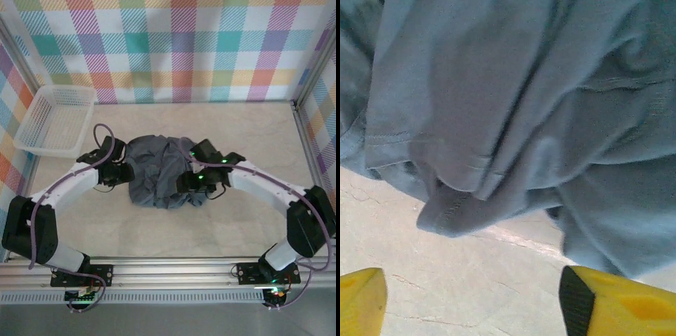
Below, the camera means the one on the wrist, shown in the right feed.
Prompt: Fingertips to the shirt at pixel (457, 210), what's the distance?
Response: approximately 73 millimetres

